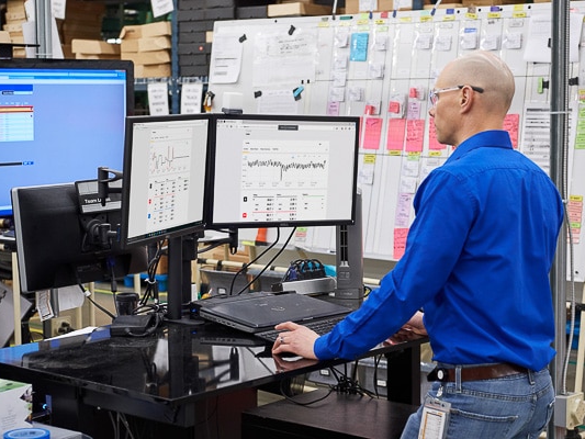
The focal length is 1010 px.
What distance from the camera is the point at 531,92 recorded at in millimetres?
5101

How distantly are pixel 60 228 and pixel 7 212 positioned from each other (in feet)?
2.76

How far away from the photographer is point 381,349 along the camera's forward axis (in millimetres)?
2579

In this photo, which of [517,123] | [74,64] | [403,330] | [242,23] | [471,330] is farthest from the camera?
[242,23]

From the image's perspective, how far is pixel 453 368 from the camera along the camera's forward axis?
2306 mm

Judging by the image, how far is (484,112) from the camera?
2386 millimetres

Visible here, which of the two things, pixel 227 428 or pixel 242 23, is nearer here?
pixel 227 428

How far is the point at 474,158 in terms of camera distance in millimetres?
2300

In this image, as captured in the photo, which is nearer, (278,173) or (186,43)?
(278,173)

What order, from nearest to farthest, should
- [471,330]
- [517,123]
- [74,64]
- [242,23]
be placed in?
[471,330] → [74,64] → [517,123] → [242,23]

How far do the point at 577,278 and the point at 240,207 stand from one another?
7.50 ft

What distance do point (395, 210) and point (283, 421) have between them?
289 centimetres

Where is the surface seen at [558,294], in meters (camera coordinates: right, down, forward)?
(0.97, 0.28, 3.70)

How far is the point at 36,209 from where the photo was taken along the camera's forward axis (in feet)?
8.85

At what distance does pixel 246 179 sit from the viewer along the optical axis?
120 inches

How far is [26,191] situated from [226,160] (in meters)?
0.60

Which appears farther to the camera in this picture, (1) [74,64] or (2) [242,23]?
(2) [242,23]

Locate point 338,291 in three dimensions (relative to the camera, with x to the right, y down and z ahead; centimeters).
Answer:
(15, 23, 319)

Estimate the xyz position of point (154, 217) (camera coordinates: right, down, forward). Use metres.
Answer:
(-0.35, 0.00, 2.58)

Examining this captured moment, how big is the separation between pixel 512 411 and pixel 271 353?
58 cm

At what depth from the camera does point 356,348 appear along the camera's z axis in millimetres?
2343

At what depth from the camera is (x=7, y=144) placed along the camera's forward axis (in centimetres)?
349

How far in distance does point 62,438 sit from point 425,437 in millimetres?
806
